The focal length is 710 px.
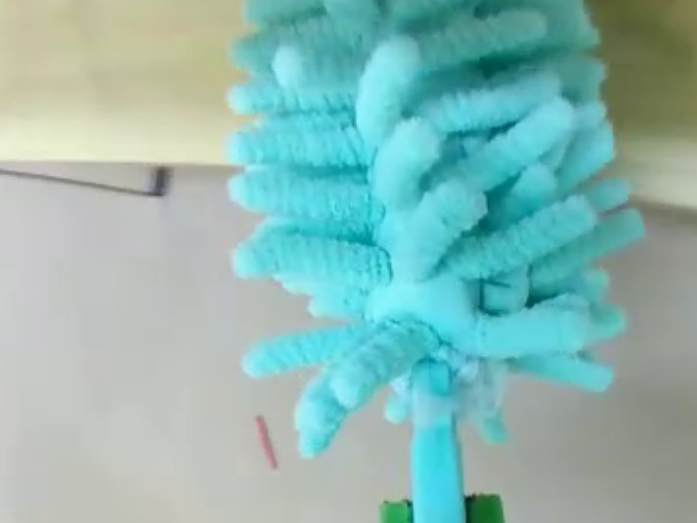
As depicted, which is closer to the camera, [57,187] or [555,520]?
[555,520]

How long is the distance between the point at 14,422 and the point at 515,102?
1.721 feet

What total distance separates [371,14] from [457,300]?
5.4 cm

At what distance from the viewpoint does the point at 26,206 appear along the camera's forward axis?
498 millimetres

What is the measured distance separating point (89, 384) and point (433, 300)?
0.408 metres

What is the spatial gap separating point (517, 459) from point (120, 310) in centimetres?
26.3

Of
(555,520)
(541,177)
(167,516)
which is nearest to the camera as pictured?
(541,177)

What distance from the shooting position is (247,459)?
0.395m

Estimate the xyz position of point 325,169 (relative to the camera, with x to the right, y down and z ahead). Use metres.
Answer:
(-0.004, -0.017, 0.128)

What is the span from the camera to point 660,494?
323mm

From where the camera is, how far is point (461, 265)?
0.377 ft

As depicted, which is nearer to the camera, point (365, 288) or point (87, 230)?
point (365, 288)

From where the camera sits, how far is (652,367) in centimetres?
32.9

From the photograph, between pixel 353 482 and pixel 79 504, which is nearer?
pixel 353 482

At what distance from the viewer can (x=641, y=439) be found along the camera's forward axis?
330mm

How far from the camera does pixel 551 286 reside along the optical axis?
0.399 ft

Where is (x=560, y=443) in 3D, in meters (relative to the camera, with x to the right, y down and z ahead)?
(0.111, 0.095, 0.354)

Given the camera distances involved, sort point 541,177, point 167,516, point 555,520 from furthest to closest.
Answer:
point 167,516 > point 555,520 > point 541,177

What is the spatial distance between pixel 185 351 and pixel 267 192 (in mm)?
308

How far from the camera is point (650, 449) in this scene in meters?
0.328

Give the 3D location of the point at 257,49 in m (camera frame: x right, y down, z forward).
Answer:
(-0.018, -0.042, 0.136)

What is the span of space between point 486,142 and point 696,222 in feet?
0.805

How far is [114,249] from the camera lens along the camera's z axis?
44.8cm
